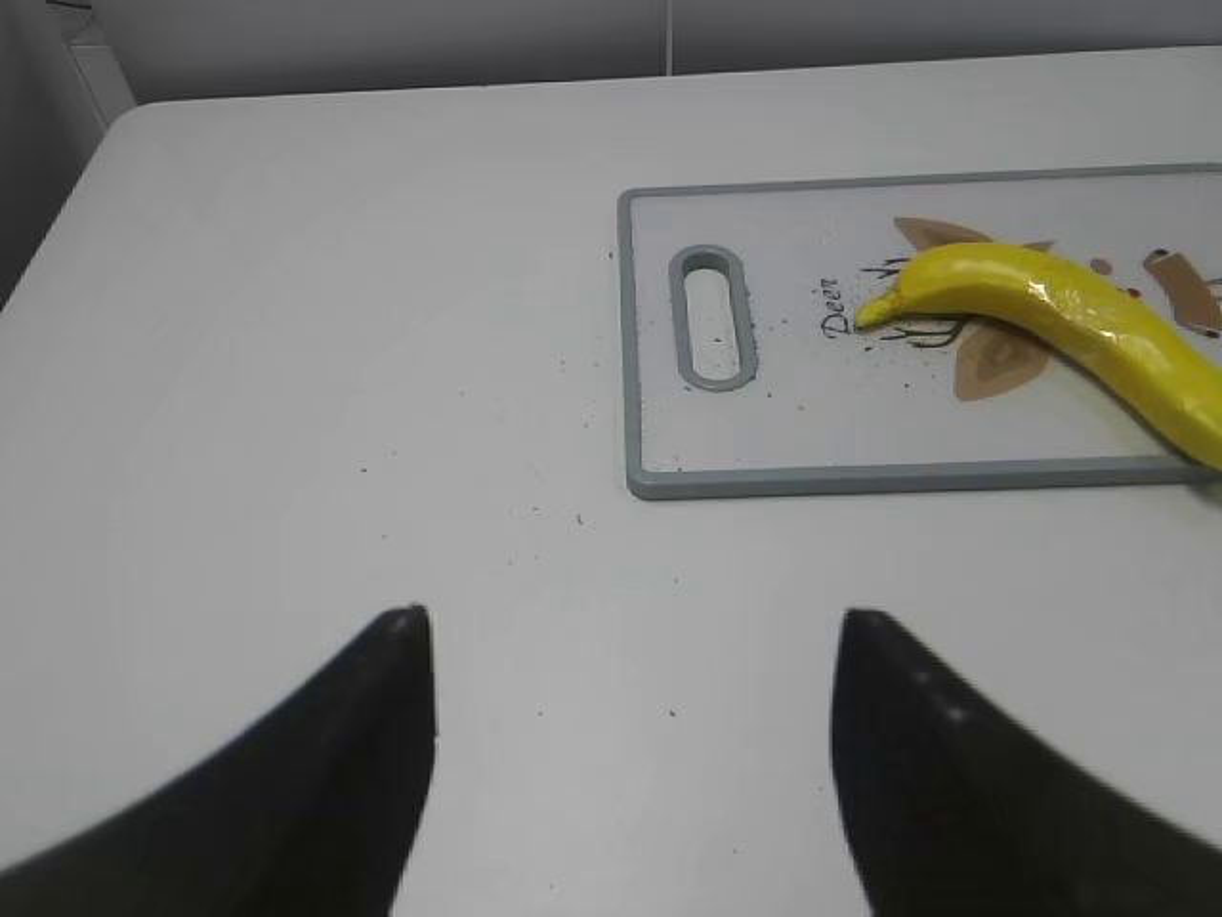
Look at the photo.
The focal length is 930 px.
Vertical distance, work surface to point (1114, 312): 0.035 m
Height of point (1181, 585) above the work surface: 0.000 m
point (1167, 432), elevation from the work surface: 0.015 m
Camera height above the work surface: 0.340 m
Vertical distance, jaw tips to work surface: 0.228 m
